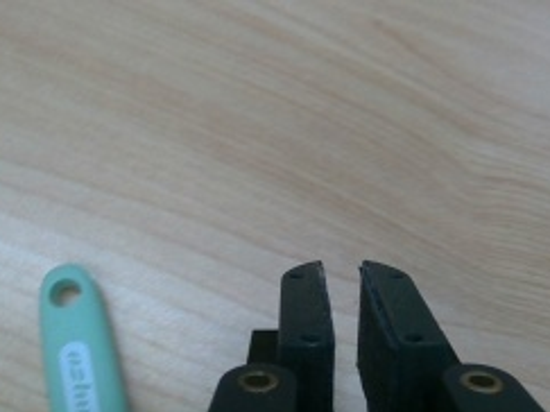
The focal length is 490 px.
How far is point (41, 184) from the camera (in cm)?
14.1
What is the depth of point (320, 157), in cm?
15.5
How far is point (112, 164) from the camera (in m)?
0.146
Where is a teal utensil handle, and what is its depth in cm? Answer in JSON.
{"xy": [82, 372], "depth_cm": 11.9}
